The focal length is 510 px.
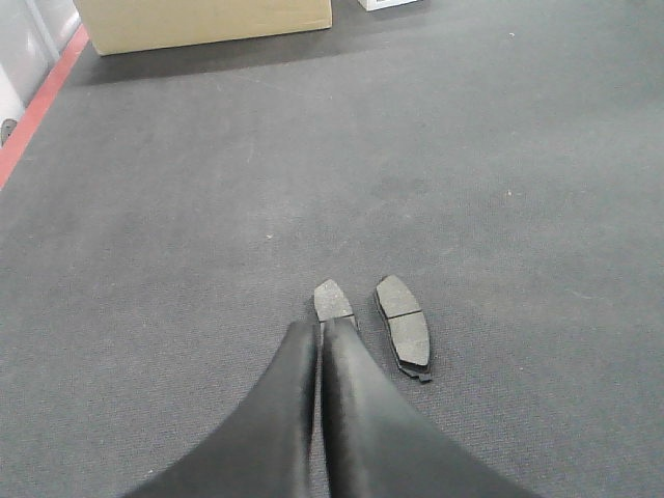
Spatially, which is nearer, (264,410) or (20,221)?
(264,410)

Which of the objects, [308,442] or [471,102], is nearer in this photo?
[308,442]

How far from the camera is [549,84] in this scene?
0.715 m

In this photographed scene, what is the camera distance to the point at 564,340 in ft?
1.396

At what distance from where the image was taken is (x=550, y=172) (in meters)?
0.579

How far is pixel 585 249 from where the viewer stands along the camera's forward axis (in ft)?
1.618

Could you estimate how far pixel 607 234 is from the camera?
1.649ft

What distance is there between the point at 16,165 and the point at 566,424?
0.727 m

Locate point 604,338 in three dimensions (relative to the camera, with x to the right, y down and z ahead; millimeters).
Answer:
(232, 92, 423)

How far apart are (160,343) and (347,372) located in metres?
0.411

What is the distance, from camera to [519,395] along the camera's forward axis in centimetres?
39.7

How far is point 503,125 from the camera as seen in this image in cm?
65.8

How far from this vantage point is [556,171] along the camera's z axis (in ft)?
1.902

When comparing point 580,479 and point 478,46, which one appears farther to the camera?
point 478,46

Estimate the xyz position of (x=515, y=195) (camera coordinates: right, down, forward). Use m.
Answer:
(0.212, -0.033, 0.560)

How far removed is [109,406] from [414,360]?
0.255m

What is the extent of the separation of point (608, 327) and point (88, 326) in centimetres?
46.4

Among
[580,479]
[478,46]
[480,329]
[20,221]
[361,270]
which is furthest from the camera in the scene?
[478,46]

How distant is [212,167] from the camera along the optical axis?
66.5cm

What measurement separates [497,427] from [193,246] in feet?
1.136

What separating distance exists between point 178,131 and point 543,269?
0.514 m

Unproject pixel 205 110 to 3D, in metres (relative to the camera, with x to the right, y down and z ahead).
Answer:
(-0.171, -0.174, 0.772)

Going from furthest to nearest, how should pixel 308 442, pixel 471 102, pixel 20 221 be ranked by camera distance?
pixel 471 102 > pixel 20 221 > pixel 308 442
